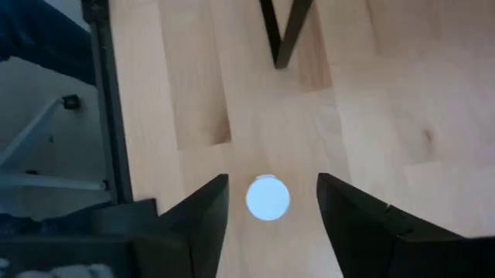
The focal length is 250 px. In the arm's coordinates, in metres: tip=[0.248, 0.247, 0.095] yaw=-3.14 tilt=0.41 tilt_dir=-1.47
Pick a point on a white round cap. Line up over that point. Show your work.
White round cap: pixel (267, 196)
Going straight down, the gripper lands at: (270, 175)
Error right in the picture ≈ -0.002 m
Error up in the picture ≈ -0.012 m
Picture right, in the arm's axes = (cos(yaw), sin(yaw)) = (cos(-3.14), sin(-3.14)) = (-1.000, -0.002)
Picture up, in the arm's axes = (-sin(yaw), cos(yaw)) = (0.002, -1.000)
Move = error right × picture right + error up × picture up = -0.002 × (-1.000, -0.002) + (-0.012) × (0.002, -1.000) = (0.002, 0.012) m
New position = tip + move = (0.248, 0.247) + (0.002, 0.012) = (0.250, 0.259) m
Distance to move = √(0.002² + 0.012²) = 0.012 m
Lined up to begin with (within 0.02 m)? 0.012 < 0.02, so yes
